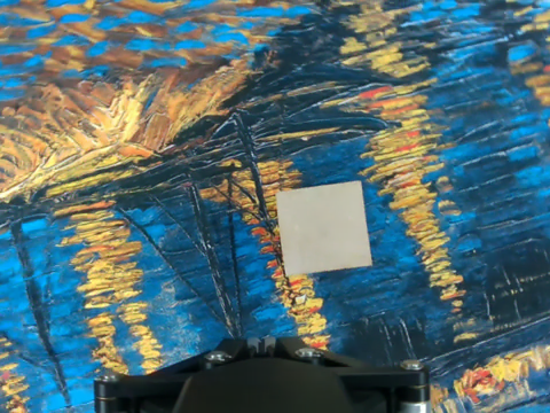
The depth of the point at <86, 241> is 41cm.
Straight-line distance, the point at <308, 296> to the point at <50, 25>: 30cm.
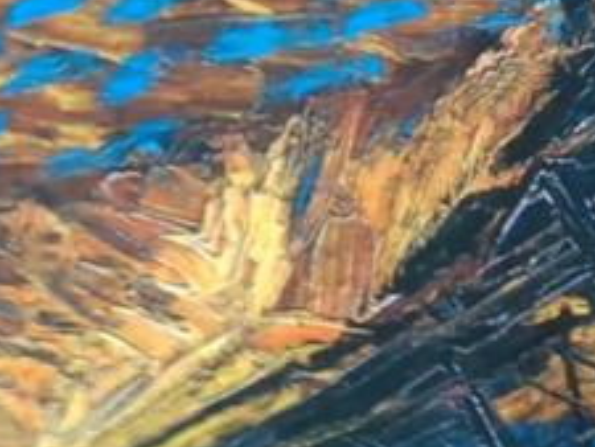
The depth of the point at <165, 297> is 36cm.
Straight-line distance, the point at <75, 14> to the point at <165, 297>: 8cm.
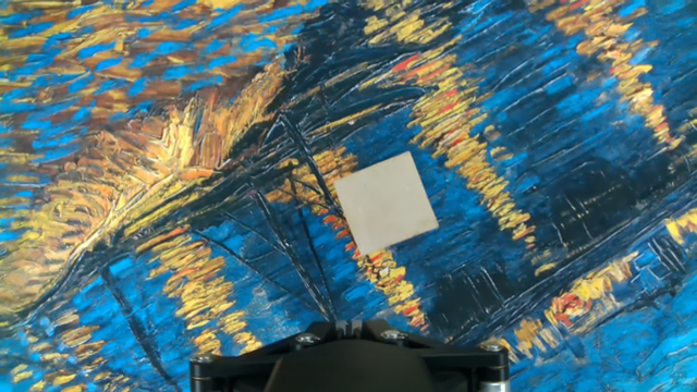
The depth of the point at <297, 269> is 41cm.
Straight-line distance, the point at <126, 229> to the point at <442, 227>: 26cm.
